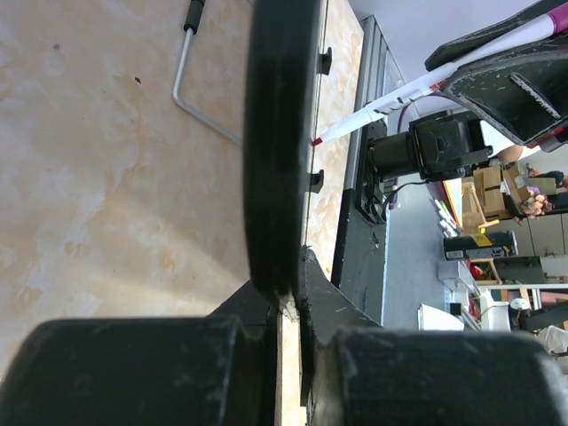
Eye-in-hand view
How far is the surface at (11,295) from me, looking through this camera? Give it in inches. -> Roughly 6.2 inches.
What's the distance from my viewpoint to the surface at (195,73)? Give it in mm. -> Roughly 270 millimeters.
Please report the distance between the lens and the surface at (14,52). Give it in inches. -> Roughly 6.8 inches.
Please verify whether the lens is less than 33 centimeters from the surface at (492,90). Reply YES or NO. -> YES.
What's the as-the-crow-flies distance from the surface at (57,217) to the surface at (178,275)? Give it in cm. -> Roughly 8.2 centimeters.
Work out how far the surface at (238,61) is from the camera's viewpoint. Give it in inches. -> Roughly 12.4 inches.
